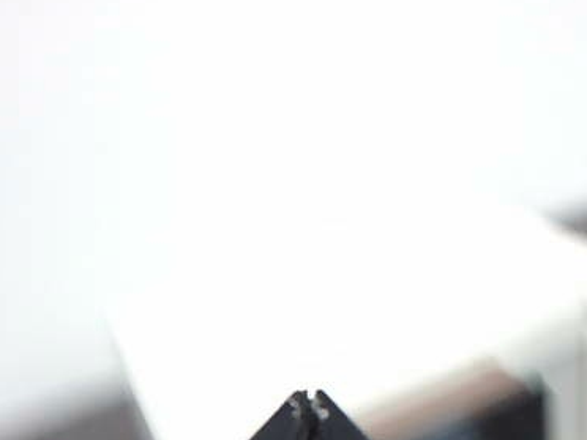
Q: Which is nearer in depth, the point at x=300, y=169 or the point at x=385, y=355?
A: point at x=385, y=355
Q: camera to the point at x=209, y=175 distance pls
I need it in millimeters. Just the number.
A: 843
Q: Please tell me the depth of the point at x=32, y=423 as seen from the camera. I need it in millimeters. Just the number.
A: 824
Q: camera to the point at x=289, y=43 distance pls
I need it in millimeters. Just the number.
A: 847
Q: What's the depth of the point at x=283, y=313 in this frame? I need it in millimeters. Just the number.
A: 548
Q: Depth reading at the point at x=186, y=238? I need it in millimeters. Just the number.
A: 849
